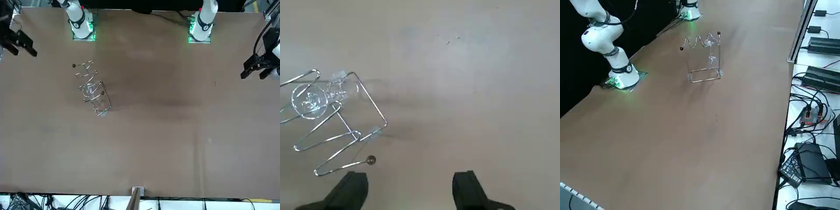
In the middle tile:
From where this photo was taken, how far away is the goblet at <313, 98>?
0.638 m
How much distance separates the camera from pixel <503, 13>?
0.592 m
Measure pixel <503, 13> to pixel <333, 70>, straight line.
0.537 m
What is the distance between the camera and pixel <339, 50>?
0.615 m
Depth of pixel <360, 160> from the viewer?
0.673 m
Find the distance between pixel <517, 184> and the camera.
0.688 m
